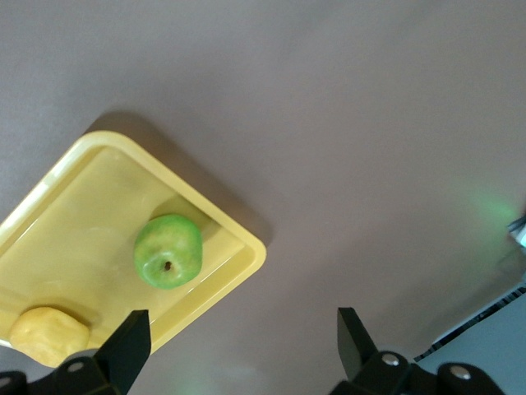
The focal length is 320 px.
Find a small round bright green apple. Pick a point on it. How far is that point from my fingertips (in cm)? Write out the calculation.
Where the fingertips would meet: at (243, 314), depth ≈ 16.4 cm
Small round bright green apple: at (168, 243), depth ≈ 33.5 cm
Forward = object depth - fingertip depth = 33.5 - 16.4 = 17.1 cm
Right of the fingertips ≈ -9.1 cm
Down from the fingertips ≈ -1.3 cm
Total distance = √(forward² + right² + down²) = √(17.1² + (-9.1)² + (-1.3)²) = 19.4 cm
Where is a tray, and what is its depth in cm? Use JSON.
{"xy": [68, 238], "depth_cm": 37.3}
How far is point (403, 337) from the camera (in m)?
0.671
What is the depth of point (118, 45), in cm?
28.4
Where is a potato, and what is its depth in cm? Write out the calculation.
Pixel: (44, 333)
Edges: (18, 318), (77, 352)
Size in pixels = √((77 - 18)² + (352 - 318)²) = 68 px
Actual size ≈ 8.2 cm
Distance = focal length × actual size / size in pixels = 320 × 8.2 / 68 = 38.6 cm
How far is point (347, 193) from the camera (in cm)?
43.1
